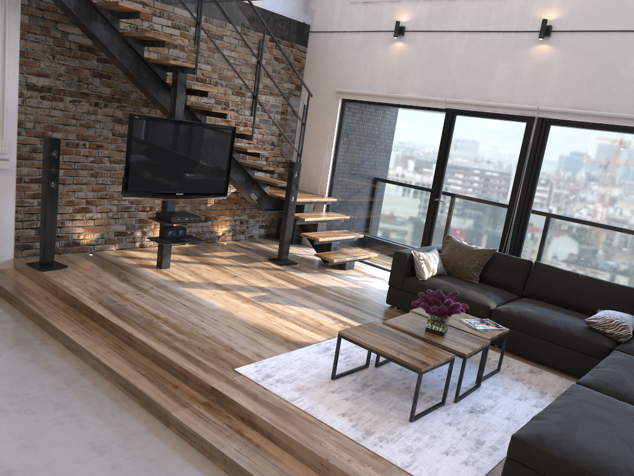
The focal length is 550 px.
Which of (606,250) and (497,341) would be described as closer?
(497,341)

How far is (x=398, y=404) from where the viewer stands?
11.4 feet

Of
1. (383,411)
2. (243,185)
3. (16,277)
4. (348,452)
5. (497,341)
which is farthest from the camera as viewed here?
(243,185)

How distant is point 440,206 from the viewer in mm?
6439

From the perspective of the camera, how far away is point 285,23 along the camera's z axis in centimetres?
713

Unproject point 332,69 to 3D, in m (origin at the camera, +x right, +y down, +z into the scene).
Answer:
(0.20, -2.21, 7.27)

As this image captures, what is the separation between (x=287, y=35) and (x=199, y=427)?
5.55m

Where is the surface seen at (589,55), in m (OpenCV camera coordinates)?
(2.58, -1.73, 5.24)

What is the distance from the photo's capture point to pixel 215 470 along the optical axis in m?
2.89

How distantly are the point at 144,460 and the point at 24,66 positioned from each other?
382cm

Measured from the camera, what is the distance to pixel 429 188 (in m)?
6.50

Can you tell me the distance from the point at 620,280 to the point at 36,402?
5.01 m

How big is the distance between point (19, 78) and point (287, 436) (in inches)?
160

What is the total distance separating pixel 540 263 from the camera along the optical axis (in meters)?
5.20

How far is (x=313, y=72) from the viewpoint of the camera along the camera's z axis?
7475mm

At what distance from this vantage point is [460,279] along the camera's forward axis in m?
5.46

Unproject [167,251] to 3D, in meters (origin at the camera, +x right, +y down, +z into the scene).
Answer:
(-1.53, 0.14, 5.61)

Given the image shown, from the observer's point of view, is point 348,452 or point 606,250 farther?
point 606,250

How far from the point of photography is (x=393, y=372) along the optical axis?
155 inches

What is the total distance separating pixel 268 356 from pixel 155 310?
1.15 metres

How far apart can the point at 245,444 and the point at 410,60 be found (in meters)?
4.98

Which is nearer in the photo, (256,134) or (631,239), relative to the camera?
(631,239)

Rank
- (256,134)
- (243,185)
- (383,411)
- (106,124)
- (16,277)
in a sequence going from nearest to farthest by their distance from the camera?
(383,411), (16,277), (106,124), (243,185), (256,134)
